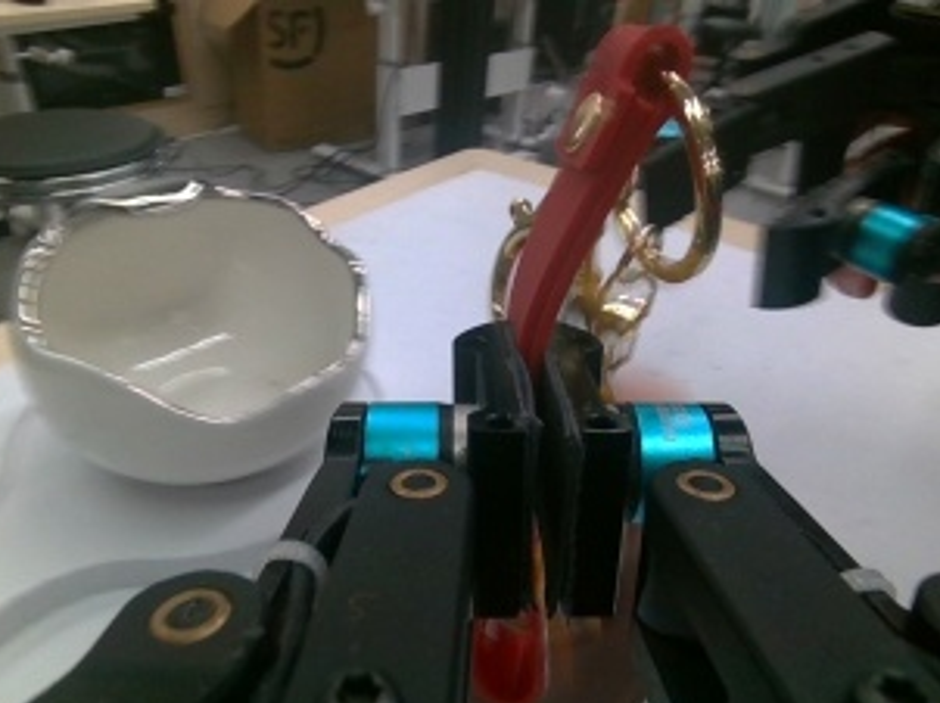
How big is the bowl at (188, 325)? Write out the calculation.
Physical size: about 12.3 cm
Edges: (188, 185), (188, 483)
Apparent size = 483 - 185 = 298 px
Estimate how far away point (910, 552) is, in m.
0.301
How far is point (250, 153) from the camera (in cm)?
249.2
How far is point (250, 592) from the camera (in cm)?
6.1
